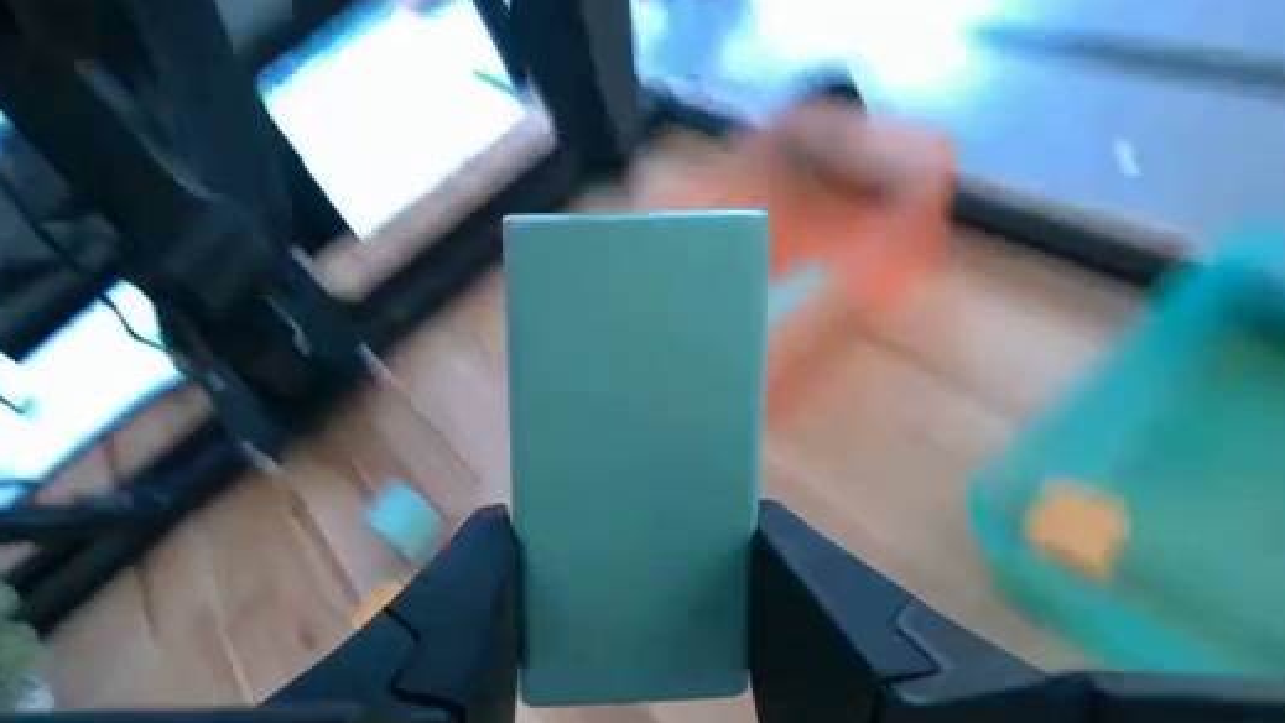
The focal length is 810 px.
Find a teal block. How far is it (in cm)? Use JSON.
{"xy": [635, 454], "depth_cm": 9.6}
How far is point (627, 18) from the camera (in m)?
0.15
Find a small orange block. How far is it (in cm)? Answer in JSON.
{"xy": [1075, 528], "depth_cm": 32.2}
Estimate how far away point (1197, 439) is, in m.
0.35
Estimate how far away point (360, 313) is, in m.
0.65
